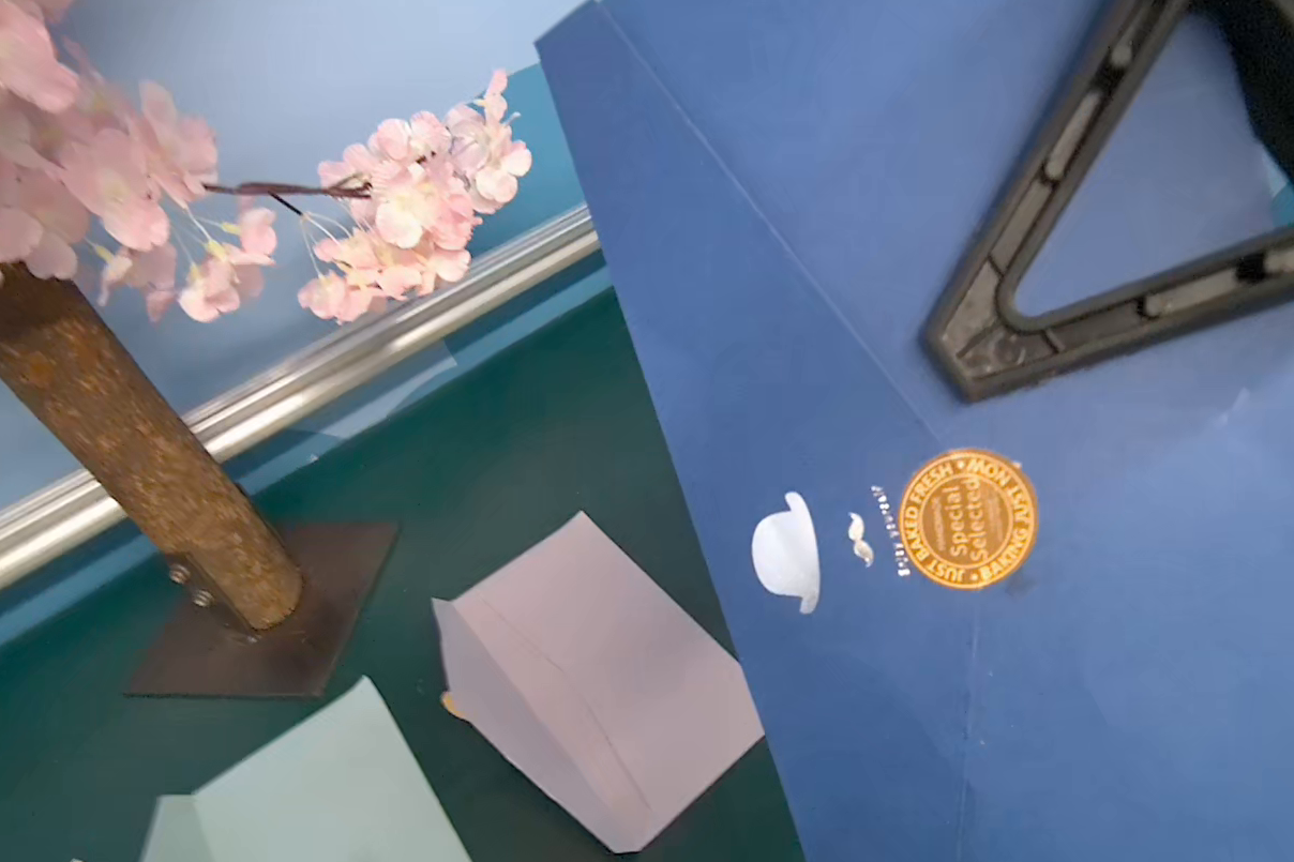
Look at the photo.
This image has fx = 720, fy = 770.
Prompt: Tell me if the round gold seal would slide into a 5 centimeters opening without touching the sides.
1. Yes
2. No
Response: 1

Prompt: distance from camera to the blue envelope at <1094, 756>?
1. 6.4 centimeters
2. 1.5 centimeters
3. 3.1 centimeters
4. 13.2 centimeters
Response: 4

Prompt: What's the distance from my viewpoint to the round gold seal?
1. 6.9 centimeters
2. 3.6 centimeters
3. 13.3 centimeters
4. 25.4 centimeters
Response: 3

